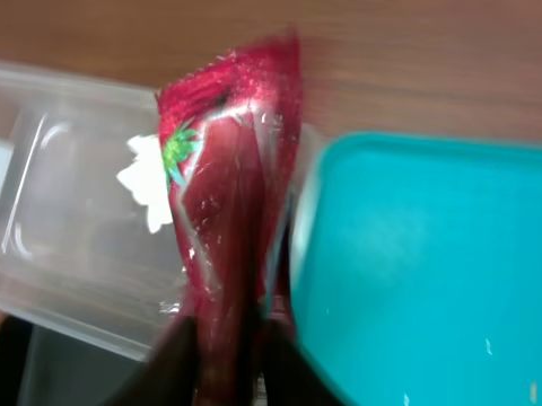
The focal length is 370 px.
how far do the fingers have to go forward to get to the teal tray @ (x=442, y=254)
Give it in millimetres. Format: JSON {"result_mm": 191}
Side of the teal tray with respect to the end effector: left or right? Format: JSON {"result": "right"}
